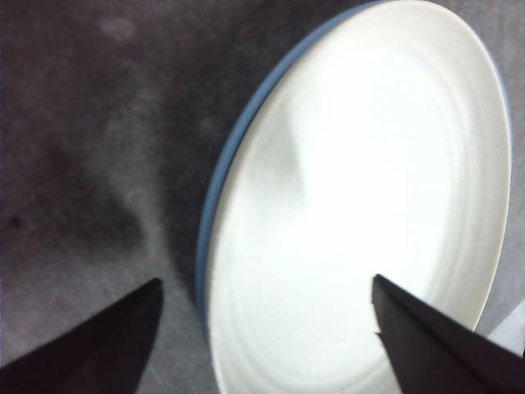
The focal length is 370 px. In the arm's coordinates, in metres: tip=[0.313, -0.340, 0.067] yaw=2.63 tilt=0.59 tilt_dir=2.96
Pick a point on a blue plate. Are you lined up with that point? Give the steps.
Blue plate: at (215, 205)
Where the gripper would land: (234, 262)
Gap right in the image ≈ -0.008 m
Gap up in the image ≈ 0.024 m
Image right, in the arm's axes = (cos(yaw), sin(yaw)) = (cos(2.63), sin(2.63)) = (-0.872, 0.490)
Image up, in the arm's axes = (-sin(yaw), cos(yaw)) = (-0.490, -0.872)
Move = gap right × image right + gap up × image up = -0.008 × (-0.872, 0.490) + 0.024 × (-0.490, -0.872) = (-0.005, -0.025) m
New position = tip + move = (0.313, -0.340) + (-0.005, -0.025) = (0.308, -0.365) m
Distance to move = √((-0.005)² + (-0.025)²) = 0.025 m
Lined up (within 0.02 m)? 0.025 ≥ 0.02, so no
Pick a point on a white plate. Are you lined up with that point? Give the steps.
White plate: at (369, 205)
Where the gripper would land: (234, 262)
Gap right in the image ≈ 0.077 m
Gap up in the image ≈ 0.014 m
Image right, in the arm's axes = (cos(yaw), sin(yaw)) = (cos(2.63), sin(2.63)) = (-0.872, 0.490)
Image up, in the arm's axes = (-sin(yaw), cos(yaw)) = (-0.490, -0.872)
Move = gap right × image right + gap up × image up = 0.077 × (-0.872, 0.490) + 0.014 × (-0.490, -0.872) = (-0.074, 0.026) m
New position = tip + move = (0.313, -0.340) + (-0.074, 0.026) = (0.239, -0.314) m
Distance to move = √((-0.074)² + 0.026²) = 0.078 m
Lined up (within 0.02 m)? 0.078 ≥ 0.02, so no
